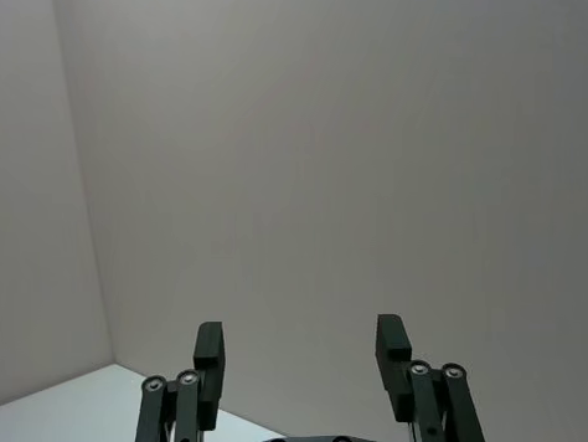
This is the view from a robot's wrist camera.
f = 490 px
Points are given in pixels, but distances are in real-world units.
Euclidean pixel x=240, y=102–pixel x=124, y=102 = 10 inches.
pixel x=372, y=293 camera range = 17 inches.
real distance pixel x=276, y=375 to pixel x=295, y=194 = 8 inches.
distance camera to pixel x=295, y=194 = 19 inches.
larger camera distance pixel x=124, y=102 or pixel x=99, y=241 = Pixel x=99, y=241.
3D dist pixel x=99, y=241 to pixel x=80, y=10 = 15 inches.
